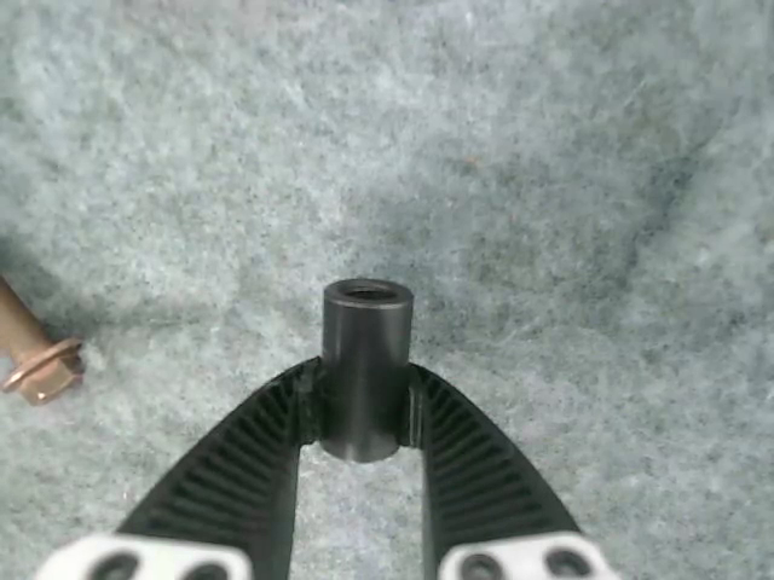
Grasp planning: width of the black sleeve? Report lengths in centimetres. 1.8
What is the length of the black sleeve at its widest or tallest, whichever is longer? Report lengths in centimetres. 3.9
